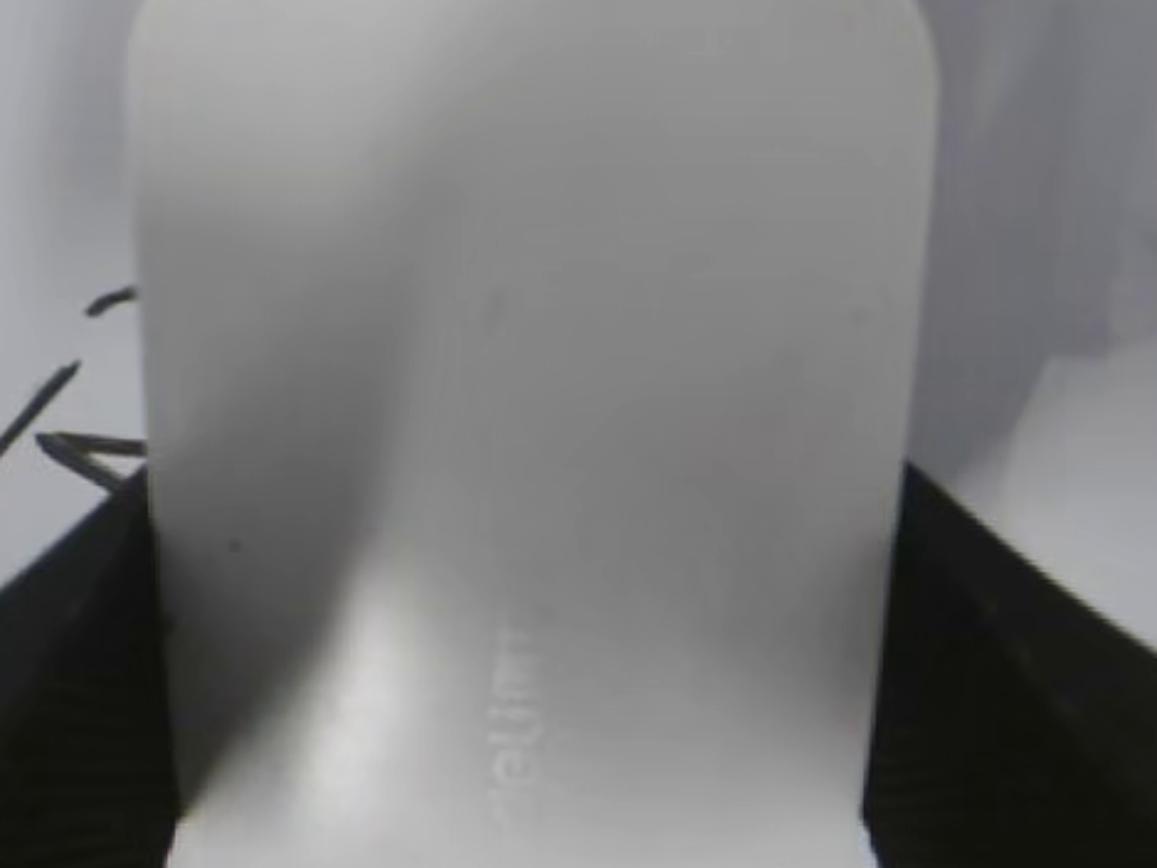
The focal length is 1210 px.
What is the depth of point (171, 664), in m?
0.10
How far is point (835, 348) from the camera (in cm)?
9.6
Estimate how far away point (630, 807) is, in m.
0.10
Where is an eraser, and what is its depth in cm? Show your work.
Location: (524, 366)
Opposite edges: (146, 398), (909, 398)
Span in pixels = 909 − 146 = 763 px
Real span ≈ 6.1 cm
Depth = focal length × real span ÷ span in pixels = 1210 × 6.1 ÷ 763 = 9.7 cm
